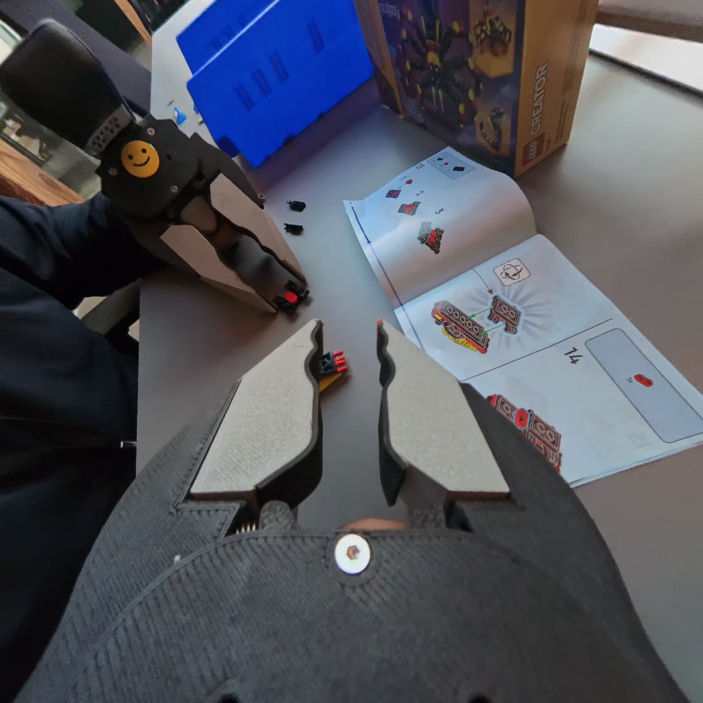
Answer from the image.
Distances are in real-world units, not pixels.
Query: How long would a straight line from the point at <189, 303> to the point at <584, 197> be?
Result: around 35.6 cm
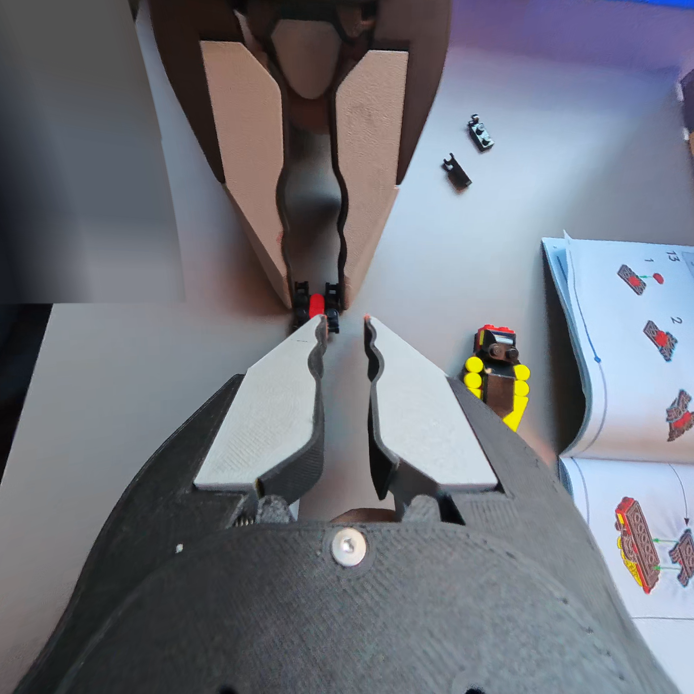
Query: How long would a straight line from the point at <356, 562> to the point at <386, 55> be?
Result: around 14.5 cm
